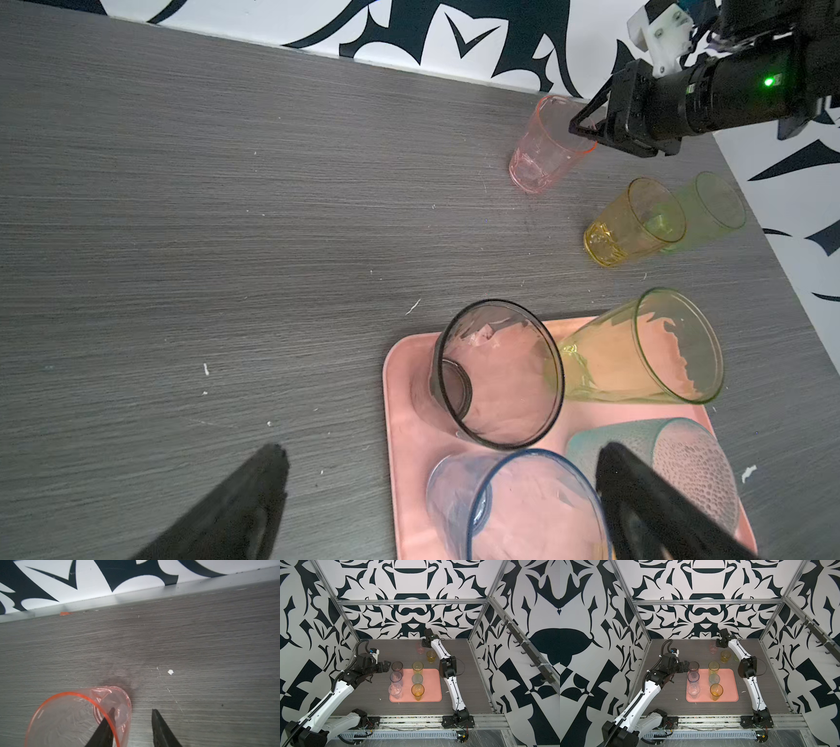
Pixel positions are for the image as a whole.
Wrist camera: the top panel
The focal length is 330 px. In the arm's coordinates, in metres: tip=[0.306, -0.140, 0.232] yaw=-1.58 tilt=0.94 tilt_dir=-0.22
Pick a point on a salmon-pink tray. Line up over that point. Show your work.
Salmon-pink tray: at (405, 453)
Going straight down, the gripper lands at: (365, 451)
Offset right in the image ≈ 0.035 m
Offset up in the image ≈ -0.002 m
Image right, in the arm's axes = (cos(yaw), sin(yaw)) = (cos(-1.58), sin(-1.58)) = (-0.009, -1.000)
Image up, in the arm's axes = (-sin(yaw), cos(yaw)) = (1.000, -0.009)
Move = offset right × image right + offset up × image up = 0.035 × (-0.009, -1.000) + (-0.002) × (1.000, -0.009) = (-0.002, -0.035) m
New position = tip + move = (0.306, -0.140) + (-0.002, -0.035) = (0.304, -0.175) m
Length of the move = √((-0.002)² + (-0.035)²) = 0.035 m
Lined up before the move (within 0.02 m)? 0.035 ≥ 0.02, so no
